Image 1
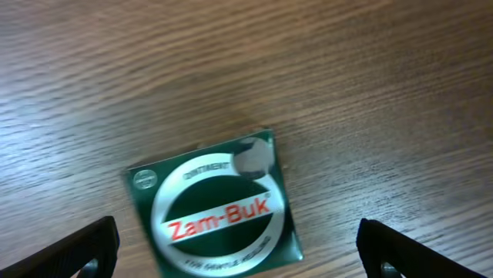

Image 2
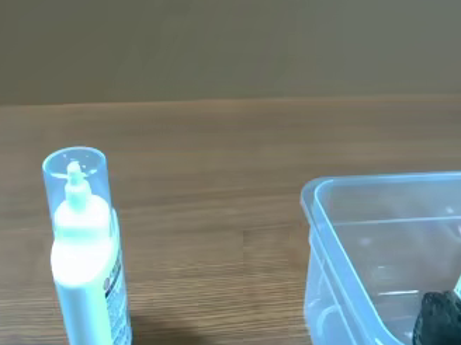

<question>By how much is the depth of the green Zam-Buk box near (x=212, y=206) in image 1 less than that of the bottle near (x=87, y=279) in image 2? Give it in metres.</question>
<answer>0.095 m.</answer>
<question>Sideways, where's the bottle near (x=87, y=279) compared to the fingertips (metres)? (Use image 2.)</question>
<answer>Left by 0.049 m.</answer>
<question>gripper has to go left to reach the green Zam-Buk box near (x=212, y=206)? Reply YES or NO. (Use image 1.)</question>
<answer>YES.</answer>
